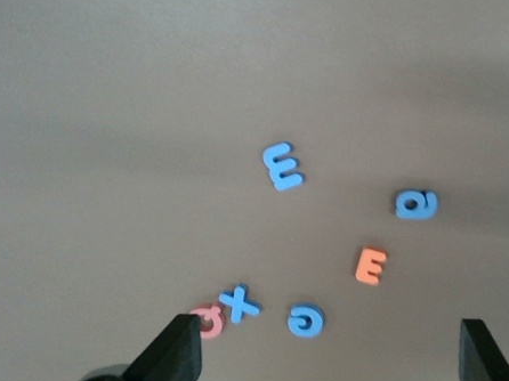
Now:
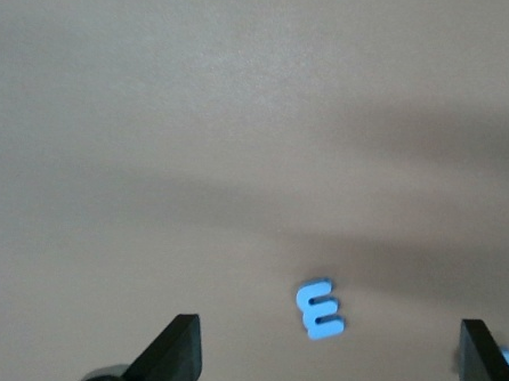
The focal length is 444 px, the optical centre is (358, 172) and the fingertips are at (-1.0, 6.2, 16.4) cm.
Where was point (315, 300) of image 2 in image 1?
[278, 158]
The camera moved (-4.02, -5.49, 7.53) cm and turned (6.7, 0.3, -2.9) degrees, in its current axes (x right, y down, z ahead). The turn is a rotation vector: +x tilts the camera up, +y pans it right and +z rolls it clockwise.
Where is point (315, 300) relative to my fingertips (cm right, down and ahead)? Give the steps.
In image 1: (278, 158)
Lens distortion: small
With the camera's turn undone = (278, 158) rotated by (-6.7, -0.3, 2.9) degrees = (275, 206)
Disparity in y = 206 - 300 = -94 px
Pixels from centre = 206 - 172 = 34 px
Depth = (focal length × move down - pixels from centre × move ahead) / disparity = (444 × (-5.49) - 34 × 7.53) / (-94) = (-2437.56 - 256.02) / (-94) = -2693.58 / (-94) = 28.7 cm
Right of the camera = (x - centre x) × depth / focal length = (315 - 358) × 28.7 / 444 = -2.8 cm
Down from the camera = (y - centre y) × depth / focal length = (300 - 172) × 28.7 / 444 = 8.3 cm
From the fingertips = (right, down, depth) - fingertips = (-2.8, 8.3, 28.7) - (-1.0, 6.2, 16.4) = (-1.8, 2.1, 12.3) cm
Would the fingertips close on that exact spot? no
